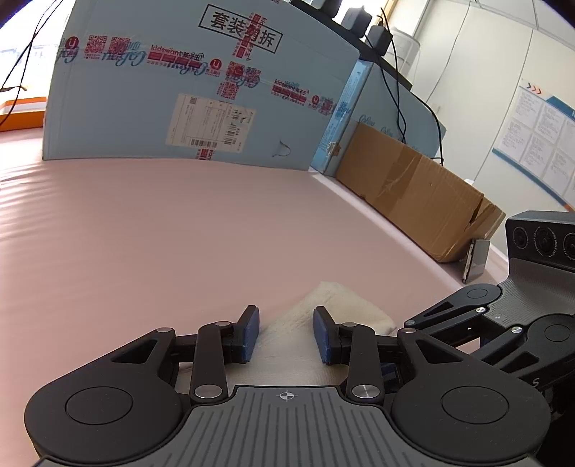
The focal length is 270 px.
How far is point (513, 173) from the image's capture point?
147.1cm

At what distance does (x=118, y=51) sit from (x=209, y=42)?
122mm

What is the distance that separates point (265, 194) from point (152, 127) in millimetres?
183

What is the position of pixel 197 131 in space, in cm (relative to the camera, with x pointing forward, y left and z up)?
(34.4, 13.0, 16.9)

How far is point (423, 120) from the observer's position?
0.632 m

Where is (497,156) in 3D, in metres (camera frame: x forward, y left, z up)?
(1.547, -1.655, 0.734)

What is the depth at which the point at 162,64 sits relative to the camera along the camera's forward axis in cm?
24.8

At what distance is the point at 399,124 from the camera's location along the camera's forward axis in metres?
0.590

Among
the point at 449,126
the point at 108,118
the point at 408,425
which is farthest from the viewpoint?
the point at 449,126

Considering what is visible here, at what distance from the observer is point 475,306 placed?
157 mm

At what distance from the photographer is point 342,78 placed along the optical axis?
42.6 centimetres

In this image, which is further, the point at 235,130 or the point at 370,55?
the point at 370,55

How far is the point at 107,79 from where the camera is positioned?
214mm

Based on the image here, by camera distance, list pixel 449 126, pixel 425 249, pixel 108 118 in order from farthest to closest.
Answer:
pixel 449 126
pixel 425 249
pixel 108 118

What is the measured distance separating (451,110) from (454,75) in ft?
1.176

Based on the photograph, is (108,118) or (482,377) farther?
(108,118)

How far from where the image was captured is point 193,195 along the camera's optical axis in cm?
28.1

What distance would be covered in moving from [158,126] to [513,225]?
0.405 m

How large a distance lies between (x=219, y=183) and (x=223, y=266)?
0.166 metres

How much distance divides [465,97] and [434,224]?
215.8cm

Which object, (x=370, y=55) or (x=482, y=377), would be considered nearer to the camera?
(x=482, y=377)

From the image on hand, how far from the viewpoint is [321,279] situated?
0.802ft

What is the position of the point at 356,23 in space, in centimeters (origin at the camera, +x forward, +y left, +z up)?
(36.8, -13.1, 43.5)
